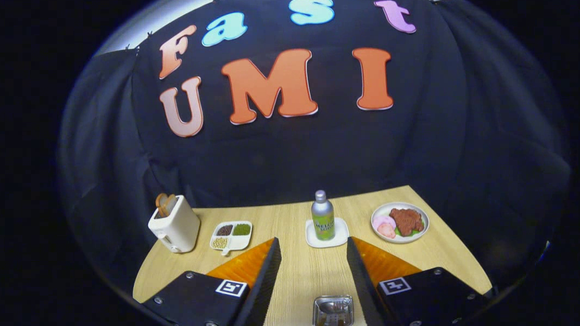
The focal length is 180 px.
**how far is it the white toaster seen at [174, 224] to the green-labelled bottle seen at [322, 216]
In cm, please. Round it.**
Roughly 51 cm in a straight line.

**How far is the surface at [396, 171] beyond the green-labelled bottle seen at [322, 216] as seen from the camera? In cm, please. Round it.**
The surface at [396, 171] is 34 cm farther back.

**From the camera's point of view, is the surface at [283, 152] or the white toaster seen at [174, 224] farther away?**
The surface at [283, 152] lies farther out.

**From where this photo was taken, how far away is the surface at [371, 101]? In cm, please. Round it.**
Approximately 67 cm.

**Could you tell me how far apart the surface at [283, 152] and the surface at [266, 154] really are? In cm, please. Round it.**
That's roughly 8 cm.

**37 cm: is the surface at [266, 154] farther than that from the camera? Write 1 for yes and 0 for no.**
1

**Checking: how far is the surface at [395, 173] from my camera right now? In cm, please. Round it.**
Looks like 82 cm.

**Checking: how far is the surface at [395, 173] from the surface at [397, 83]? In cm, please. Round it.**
roughly 53 cm

